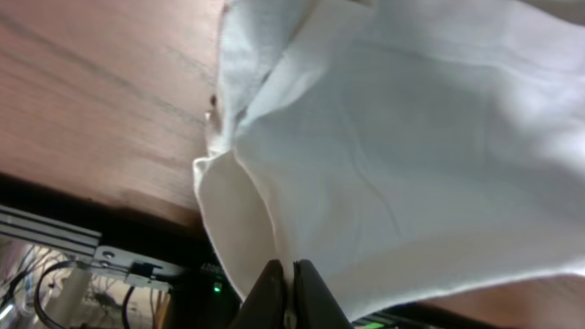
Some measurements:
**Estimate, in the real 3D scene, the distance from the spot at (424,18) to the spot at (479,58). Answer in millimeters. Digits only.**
33

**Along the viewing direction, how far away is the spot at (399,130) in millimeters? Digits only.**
172

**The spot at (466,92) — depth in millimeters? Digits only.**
156

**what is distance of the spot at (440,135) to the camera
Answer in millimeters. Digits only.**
175

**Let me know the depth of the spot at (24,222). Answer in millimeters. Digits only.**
243

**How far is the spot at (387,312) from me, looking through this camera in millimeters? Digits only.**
375

